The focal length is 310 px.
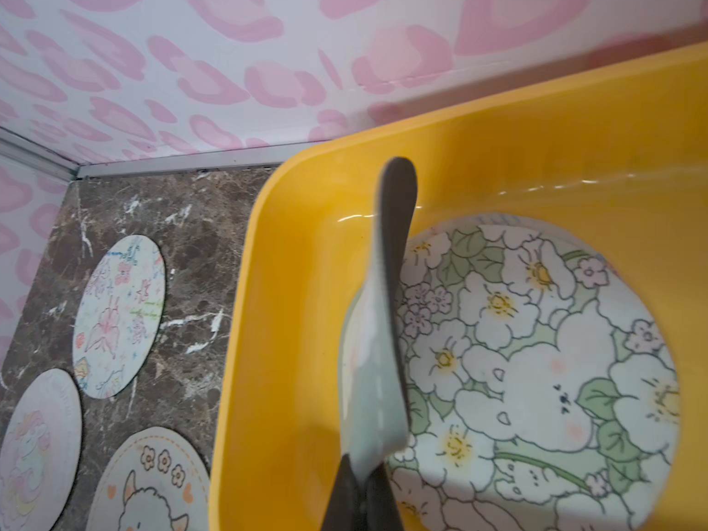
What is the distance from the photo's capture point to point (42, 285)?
0.477 metres

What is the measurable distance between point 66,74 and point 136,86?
0.076 metres

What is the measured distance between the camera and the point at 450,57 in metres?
0.207

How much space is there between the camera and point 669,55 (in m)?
0.129

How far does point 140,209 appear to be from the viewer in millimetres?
412

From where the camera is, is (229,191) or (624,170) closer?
(624,170)

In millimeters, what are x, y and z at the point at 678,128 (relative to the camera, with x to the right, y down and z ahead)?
(161, -63, 150)

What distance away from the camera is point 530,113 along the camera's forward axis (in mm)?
157

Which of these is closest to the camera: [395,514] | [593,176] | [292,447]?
[395,514]

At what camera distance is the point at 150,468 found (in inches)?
11.70

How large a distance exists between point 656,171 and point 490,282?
0.345 ft

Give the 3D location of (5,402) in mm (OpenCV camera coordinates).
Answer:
(-495, 181, 444)

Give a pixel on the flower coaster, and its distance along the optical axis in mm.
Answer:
[540,368], 171 mm

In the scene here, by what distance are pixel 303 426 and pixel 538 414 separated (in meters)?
0.152

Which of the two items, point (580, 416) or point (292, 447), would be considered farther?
point (292, 447)

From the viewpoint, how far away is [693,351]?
153 mm

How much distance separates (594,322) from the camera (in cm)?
16.6

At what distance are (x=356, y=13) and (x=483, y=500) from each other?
27.8 centimetres
